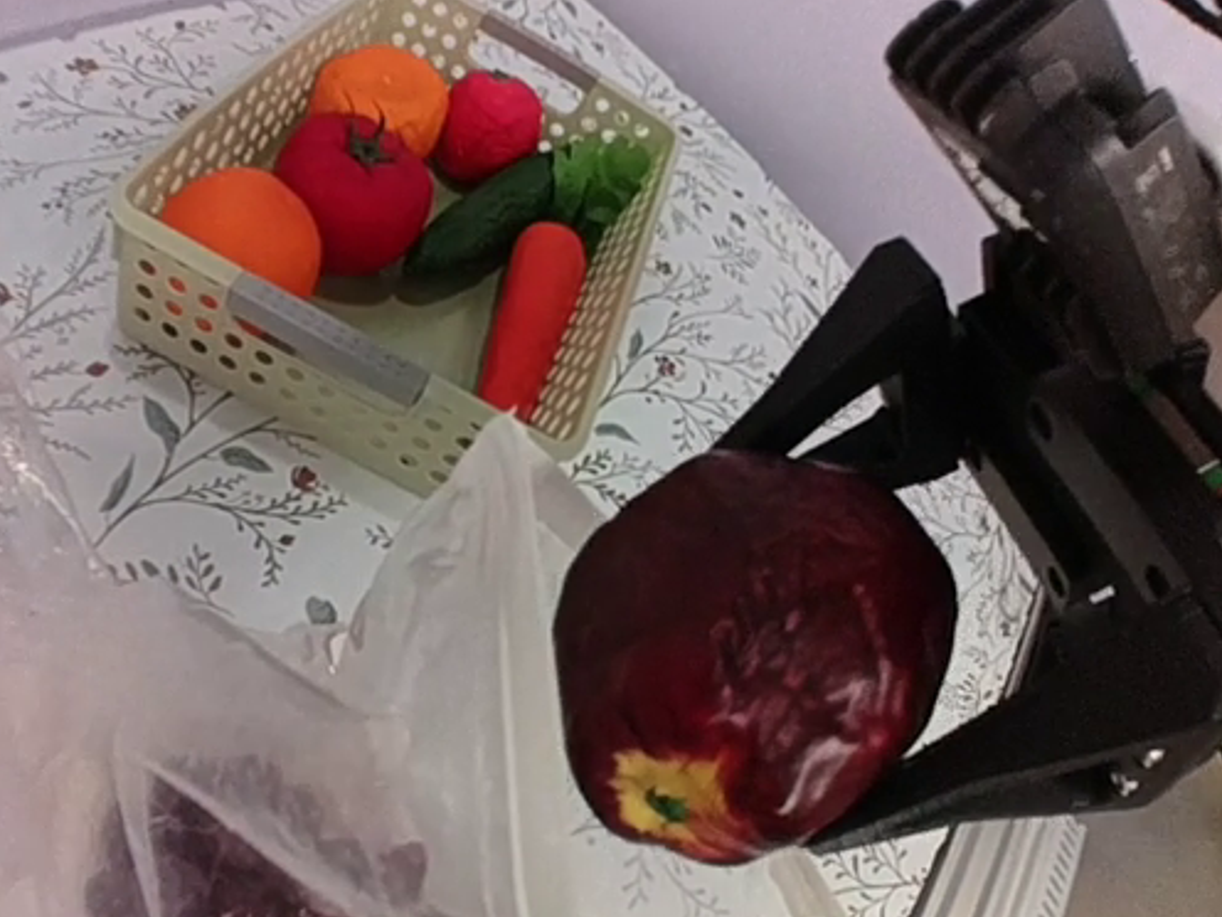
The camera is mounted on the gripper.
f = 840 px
I want to know how far the cream slotted basket located at (360, 368) is from the camera. No need to be exact. Answer in a sentence.
=> Seen from the camera, the cream slotted basket located at (360, 368) lies at a depth of 29 cm.
how wide is the red apple located at (755, 624), more than 2.7 cm? (yes/no)
=> Yes
Straight-line distance, the cream slotted basket located at (360, 368) to the red apple located at (755, 624)? No need to be exact. Answer in a sentence.
=> The actual distance between the cream slotted basket located at (360, 368) and the red apple located at (755, 624) is close to 21 cm.
